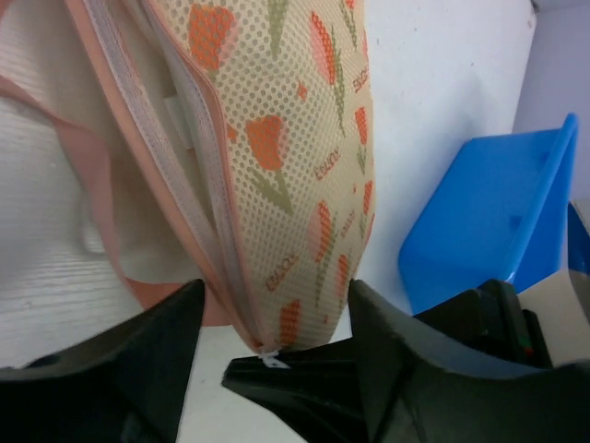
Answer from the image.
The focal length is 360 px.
To get to the pink strap near (87, 151), must the bag near (241, 103) move right or left in the picture?

Left

Should the blue tub near (492, 221) be slid right or left to be centred horizontally, assuming the camera doesn't move?

Left

Is the bag near (241, 103) farther from the camera or closer to it than the blue tub near (492, 221)?

Closer

If the pink strap near (87, 151) is the reference, is the blue tub near (492, 221) closer to the camera or farther away?

Farther

